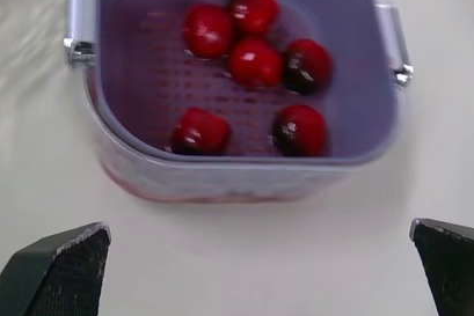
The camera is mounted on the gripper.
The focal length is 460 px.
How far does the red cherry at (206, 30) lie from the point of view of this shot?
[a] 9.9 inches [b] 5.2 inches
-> a
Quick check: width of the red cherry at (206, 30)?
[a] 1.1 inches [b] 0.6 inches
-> a
